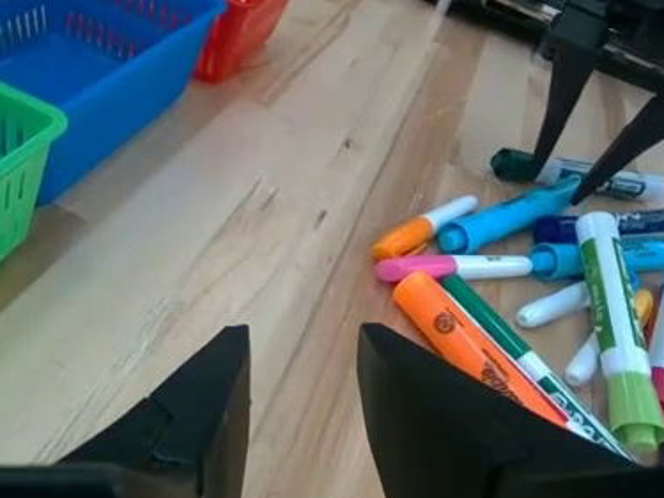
To shift a zoomed-in viewing window from the pink marker located at x=475, y=266 over to the pale green marker located at x=636, y=422, would the window move left or right?

right

If a caption for this image read 'the pink marker located at x=475, y=266 is on the right, the pale green marker located at x=636, y=422 is on the left', would the caption contain an error?

yes

With the gripper at the image centre, which of its sides is less likely to bump the blue basket located at x=34, y=6, right or left?

right

